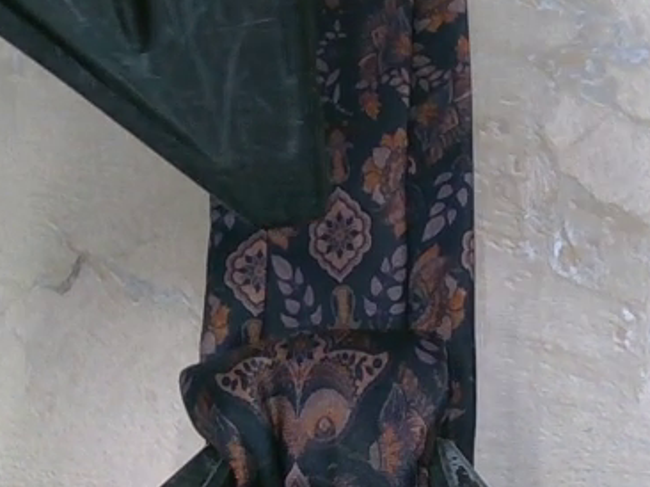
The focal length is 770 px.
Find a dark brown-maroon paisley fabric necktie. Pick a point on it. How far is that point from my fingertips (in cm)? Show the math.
Where the fingertips would meet: pixel (339, 453), depth ≈ 14.8 cm
Dark brown-maroon paisley fabric necktie: pixel (327, 384), depth ≈ 13.8 cm
Forward = object depth - fingertip depth = 13.8 - 14.8 = -1.0 cm
Right of the fingertips ≈ -0.2 cm
Down from the fingertips ≈ -1.4 cm
Straight-line distance = sqrt(forward^2 + right^2 + down^2) = sqrt((-1.0)^2 + (-0.2)^2 + (-1.4)^2) = 1.7 cm
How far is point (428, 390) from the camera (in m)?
0.137
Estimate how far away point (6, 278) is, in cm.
20.4
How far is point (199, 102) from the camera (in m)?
0.111
